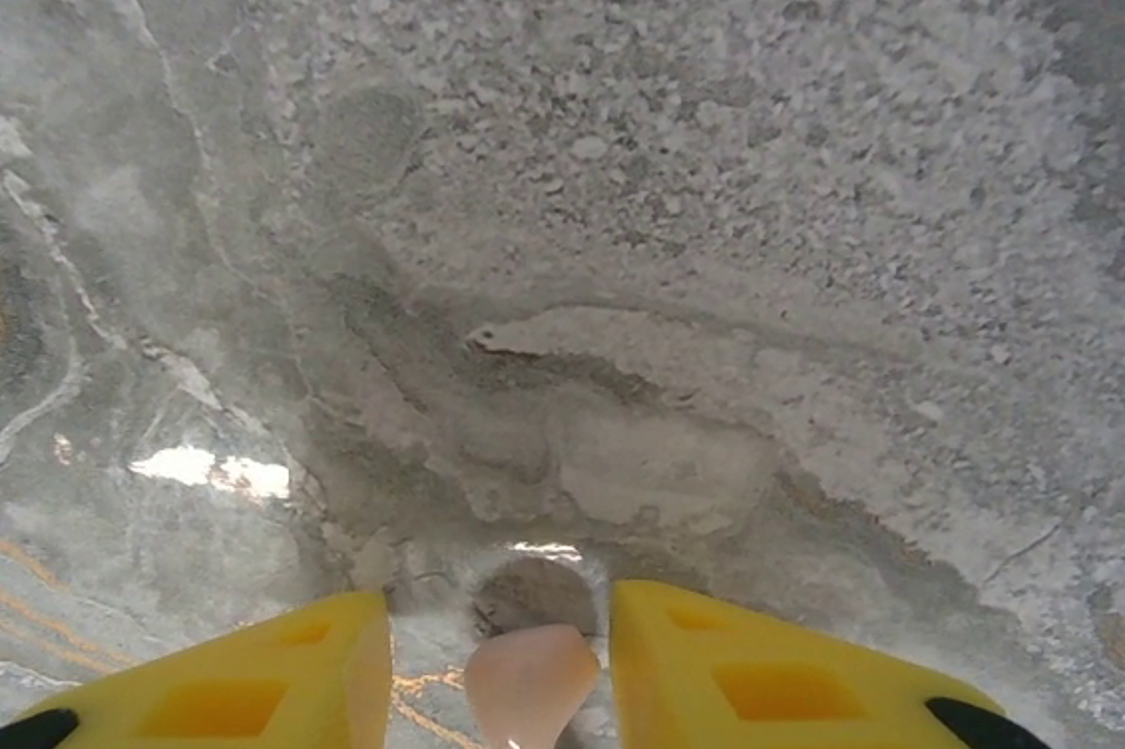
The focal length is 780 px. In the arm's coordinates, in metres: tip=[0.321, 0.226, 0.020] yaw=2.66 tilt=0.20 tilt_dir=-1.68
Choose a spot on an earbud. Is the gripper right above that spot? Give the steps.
Earbud: at (530, 676)
Going straight down, the gripper lands at: (502, 597)
Error right in the picture ≈ 0.004 m
Error up in the picture ≈ -0.006 m
Picture right, in the arm's axes = (cos(yaw), sin(yaw)) = (cos(2.66), sin(2.66)) = (-0.886, 0.463)
Picture up, in the arm's axes = (-sin(yaw), cos(yaw)) = (-0.463, -0.886)
Move = error right * picture right + error up * picture up = 0.004 * (-0.886, 0.463) + (-0.006) * (-0.463, -0.886) = (-0.001, 0.007) m
New position = tip + move = (0.321, 0.226) + (-0.001, 0.007) = (0.320, 0.233) m
Length of the move = sqrt((-0.001)^2 + 0.007^2) = 0.007 m
Lined up (within 0.02 m)? 0.007 < 0.02, so yes
